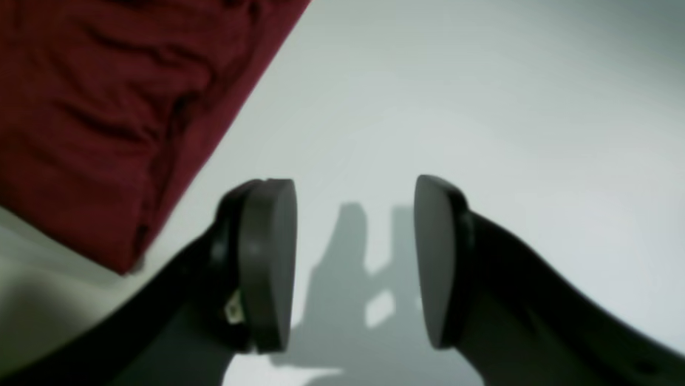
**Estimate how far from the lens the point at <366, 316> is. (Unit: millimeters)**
Close to 213 mm.

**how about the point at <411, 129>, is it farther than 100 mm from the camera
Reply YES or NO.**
YES.

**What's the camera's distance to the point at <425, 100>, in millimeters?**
That's 250 mm.

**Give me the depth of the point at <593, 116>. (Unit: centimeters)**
Its depth is about 24.8 cm.

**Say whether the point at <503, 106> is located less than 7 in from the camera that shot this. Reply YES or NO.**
NO.

